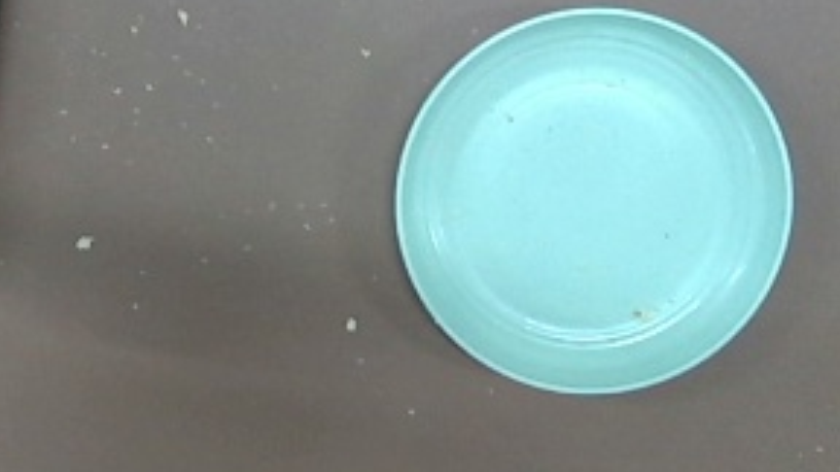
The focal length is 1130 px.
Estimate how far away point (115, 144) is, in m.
0.61
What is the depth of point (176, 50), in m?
0.60
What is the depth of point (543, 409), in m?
0.61
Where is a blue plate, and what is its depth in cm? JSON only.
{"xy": [590, 196], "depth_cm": 58.6}
